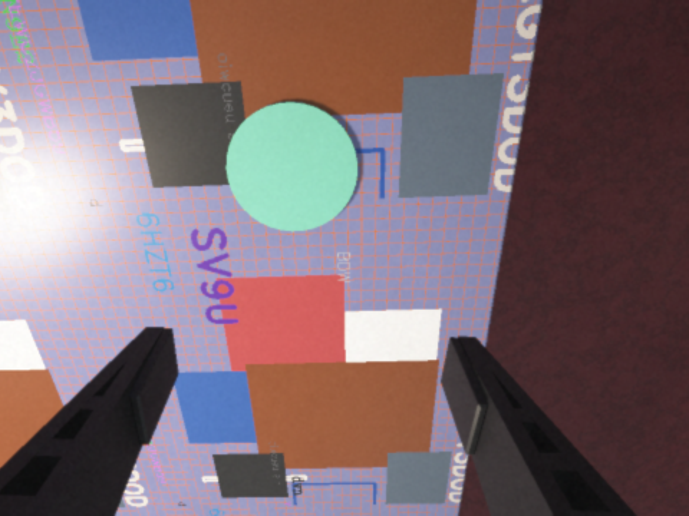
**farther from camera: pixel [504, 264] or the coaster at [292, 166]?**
Pixel [504, 264]

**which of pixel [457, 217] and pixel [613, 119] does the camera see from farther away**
Pixel [613, 119]

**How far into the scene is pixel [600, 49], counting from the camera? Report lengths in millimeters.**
1078 millimeters

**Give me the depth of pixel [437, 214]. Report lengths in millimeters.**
328 millimeters

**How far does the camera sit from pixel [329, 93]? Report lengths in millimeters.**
286 millimeters

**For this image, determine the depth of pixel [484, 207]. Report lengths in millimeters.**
327 millimeters

